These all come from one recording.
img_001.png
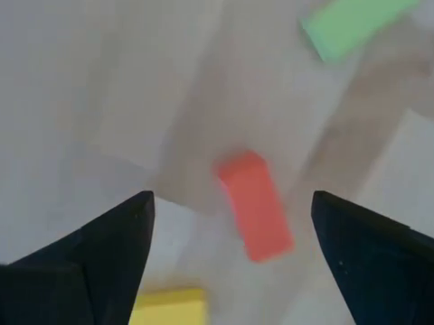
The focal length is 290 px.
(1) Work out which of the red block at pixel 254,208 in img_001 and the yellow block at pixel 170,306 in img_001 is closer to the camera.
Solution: The red block
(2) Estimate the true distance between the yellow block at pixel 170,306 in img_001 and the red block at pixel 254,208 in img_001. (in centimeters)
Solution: Roughly 10.0 centimetres
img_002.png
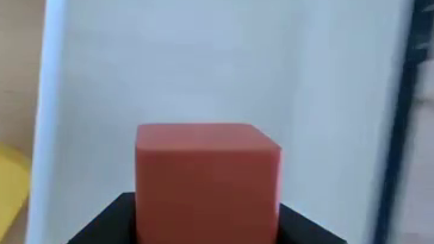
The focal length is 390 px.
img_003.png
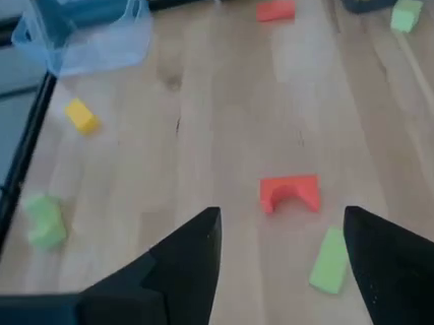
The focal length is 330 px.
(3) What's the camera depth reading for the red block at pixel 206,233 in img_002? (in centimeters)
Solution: Roughly 8.0 centimetres
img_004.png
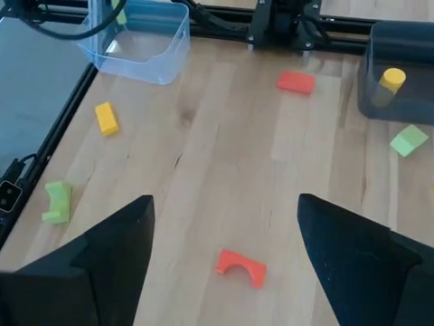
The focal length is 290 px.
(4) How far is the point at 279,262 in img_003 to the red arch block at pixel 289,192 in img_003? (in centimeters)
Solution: Roughly 7.6 centimetres
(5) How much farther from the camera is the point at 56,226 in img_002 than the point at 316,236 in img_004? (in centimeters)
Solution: 11.3 centimetres
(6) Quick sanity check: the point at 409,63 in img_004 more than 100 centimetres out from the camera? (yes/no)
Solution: No
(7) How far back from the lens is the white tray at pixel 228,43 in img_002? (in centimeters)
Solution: Roughly 23.9 centimetres
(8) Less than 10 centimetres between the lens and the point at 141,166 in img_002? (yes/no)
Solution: Yes
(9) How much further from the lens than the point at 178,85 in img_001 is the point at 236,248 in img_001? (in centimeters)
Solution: Roughly 3.5 centimetres
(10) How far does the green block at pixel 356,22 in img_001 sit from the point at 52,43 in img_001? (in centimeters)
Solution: Roughly 18.0 centimetres
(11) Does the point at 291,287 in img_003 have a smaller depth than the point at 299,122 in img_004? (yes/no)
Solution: Yes
